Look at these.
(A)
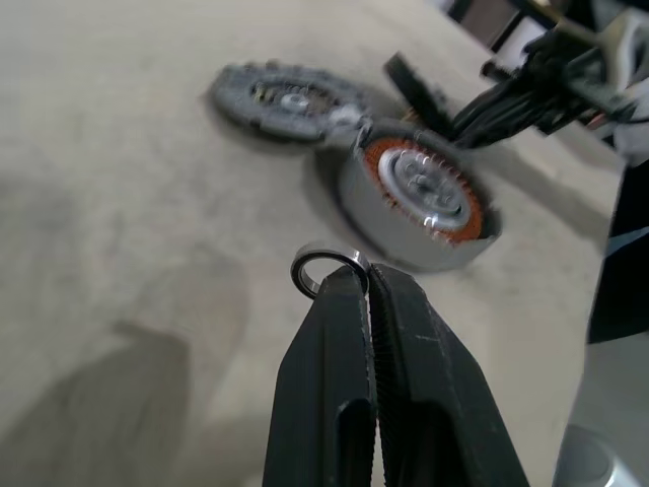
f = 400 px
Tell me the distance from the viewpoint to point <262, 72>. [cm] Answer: 24.2 centimeters
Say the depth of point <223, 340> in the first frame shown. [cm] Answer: 13.8 centimeters
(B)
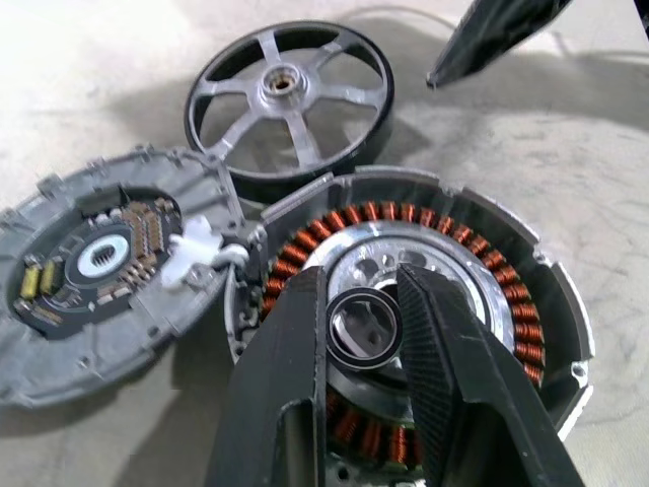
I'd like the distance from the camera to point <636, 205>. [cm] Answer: 16.7 centimeters
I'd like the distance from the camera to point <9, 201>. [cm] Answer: 14.0 centimeters
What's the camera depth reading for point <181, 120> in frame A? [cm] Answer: 19.8 centimeters
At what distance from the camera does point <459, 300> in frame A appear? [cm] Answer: 20.5 centimeters
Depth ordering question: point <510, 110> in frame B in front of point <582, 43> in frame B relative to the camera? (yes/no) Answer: yes
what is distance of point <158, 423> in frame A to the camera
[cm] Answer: 11.5 centimeters
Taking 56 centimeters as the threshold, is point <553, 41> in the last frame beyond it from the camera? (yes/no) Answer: no
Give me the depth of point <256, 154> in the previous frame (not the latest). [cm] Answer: 20.7 centimeters
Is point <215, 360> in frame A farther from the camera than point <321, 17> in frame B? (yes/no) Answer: no
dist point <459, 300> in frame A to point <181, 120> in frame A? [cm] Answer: 16.9 centimeters
